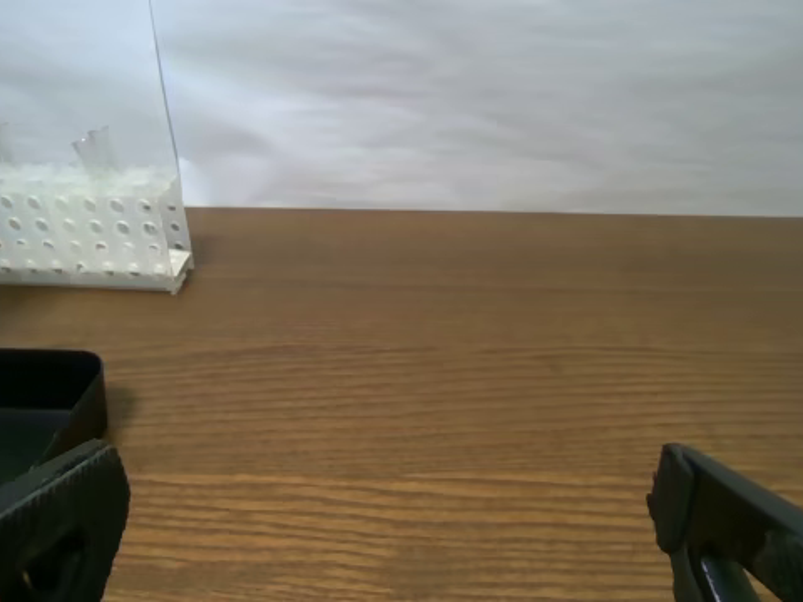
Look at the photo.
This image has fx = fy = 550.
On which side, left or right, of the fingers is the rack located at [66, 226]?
left
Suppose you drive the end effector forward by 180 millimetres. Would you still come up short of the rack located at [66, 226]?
Yep.
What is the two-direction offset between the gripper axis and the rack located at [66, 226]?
267 millimetres left / 79 millimetres down.
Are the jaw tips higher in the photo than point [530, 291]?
Nope.
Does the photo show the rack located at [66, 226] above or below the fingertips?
Above.
